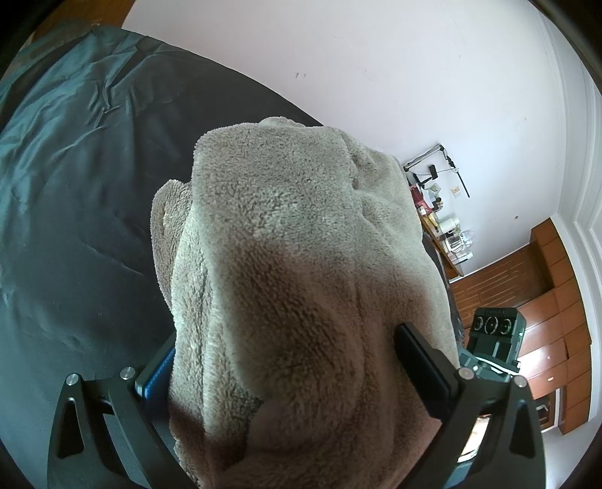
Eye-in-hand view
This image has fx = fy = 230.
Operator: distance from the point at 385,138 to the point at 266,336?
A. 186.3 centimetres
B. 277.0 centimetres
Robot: A
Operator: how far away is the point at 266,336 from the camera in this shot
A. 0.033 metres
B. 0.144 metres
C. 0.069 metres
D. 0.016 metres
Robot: C
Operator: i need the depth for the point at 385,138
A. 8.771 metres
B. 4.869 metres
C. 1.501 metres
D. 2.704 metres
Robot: C
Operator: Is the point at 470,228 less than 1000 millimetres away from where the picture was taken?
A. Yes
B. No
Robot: B
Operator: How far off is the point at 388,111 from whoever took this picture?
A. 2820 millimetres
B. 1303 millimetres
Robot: B
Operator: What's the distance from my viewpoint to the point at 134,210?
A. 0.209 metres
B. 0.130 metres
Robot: B
